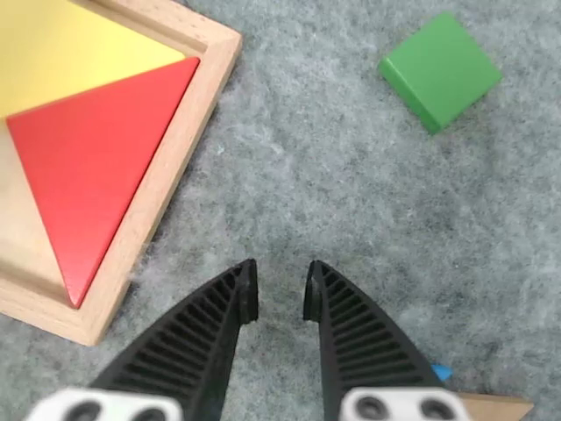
the green square at x=438, y=71 span across ... 3.7 centimeters
the green square at x=438, y=71 depth ... 15.5 centimeters
